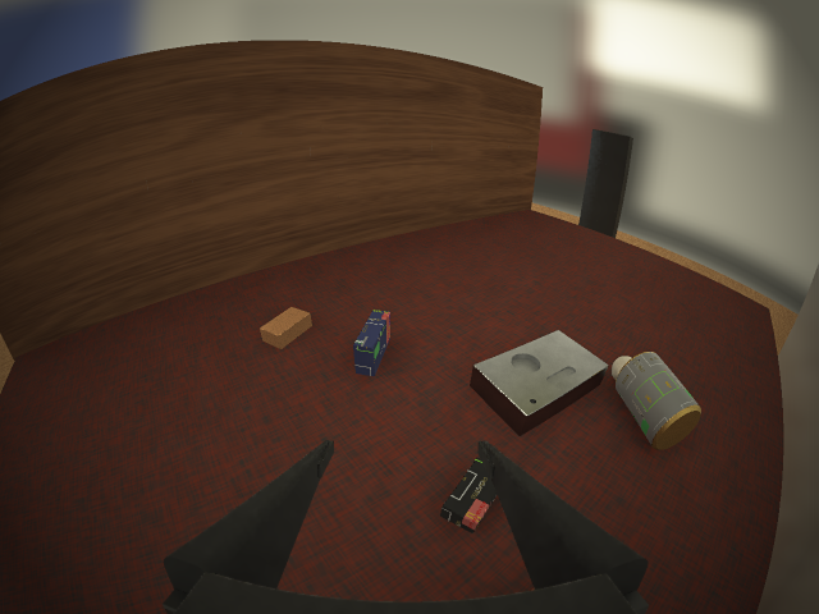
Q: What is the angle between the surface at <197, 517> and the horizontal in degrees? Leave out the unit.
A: 0
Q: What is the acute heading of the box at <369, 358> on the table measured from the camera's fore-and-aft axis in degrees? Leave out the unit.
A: 10
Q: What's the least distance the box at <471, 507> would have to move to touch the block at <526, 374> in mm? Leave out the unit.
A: 66
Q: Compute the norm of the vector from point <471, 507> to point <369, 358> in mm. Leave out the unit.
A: 223
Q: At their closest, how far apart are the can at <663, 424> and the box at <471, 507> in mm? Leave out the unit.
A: 179
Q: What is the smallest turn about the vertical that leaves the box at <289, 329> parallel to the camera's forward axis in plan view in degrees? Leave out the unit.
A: 26
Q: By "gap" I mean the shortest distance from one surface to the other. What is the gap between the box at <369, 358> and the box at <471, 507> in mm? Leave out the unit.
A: 179
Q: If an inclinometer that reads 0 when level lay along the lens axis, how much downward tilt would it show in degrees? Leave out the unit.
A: 30
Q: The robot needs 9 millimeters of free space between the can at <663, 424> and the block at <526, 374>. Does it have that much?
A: Yes.
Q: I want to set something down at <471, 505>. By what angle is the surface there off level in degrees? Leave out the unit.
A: 0
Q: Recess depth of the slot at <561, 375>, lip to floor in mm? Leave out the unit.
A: 4
